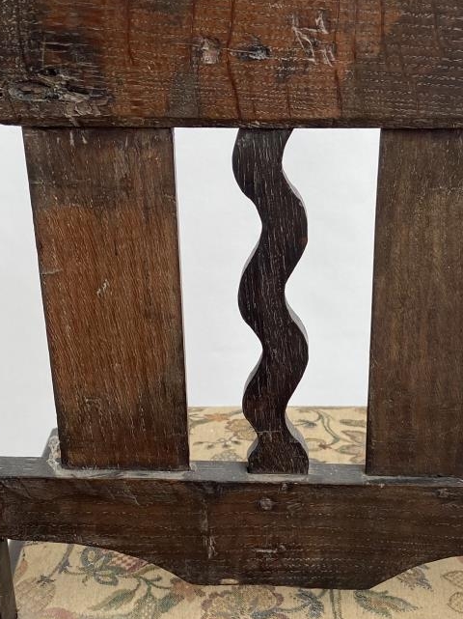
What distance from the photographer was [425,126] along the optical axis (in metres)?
0.80

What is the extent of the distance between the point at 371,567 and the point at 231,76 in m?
0.43

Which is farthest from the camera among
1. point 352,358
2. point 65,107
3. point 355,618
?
point 352,358

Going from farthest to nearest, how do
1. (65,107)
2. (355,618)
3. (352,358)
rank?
(352,358) > (355,618) > (65,107)

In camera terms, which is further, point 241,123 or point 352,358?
point 352,358

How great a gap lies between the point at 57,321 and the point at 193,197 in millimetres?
886

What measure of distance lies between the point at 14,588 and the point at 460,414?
49 cm

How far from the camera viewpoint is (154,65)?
2.58 ft

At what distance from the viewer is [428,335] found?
2.82 feet

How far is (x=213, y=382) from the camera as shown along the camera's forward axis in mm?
1883

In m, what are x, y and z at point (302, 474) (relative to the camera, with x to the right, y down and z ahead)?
(0.06, 0.14, 0.91)

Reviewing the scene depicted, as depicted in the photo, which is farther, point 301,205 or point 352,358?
point 352,358

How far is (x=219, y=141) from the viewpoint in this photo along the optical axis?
1.71 metres

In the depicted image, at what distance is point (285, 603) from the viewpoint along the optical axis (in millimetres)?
1054

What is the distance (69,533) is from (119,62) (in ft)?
1.29

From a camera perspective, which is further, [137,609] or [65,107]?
[137,609]

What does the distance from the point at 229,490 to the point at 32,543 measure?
14.0 inches

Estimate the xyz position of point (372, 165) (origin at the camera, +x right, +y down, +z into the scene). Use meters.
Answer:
(0.22, -0.22, 1.72)

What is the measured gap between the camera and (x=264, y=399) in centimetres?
89

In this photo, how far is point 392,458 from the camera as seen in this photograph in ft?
2.96

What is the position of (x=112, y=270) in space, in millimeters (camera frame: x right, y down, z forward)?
(-90, -28, 849)

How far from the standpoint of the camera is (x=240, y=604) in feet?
3.45

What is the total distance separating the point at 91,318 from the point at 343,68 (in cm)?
27
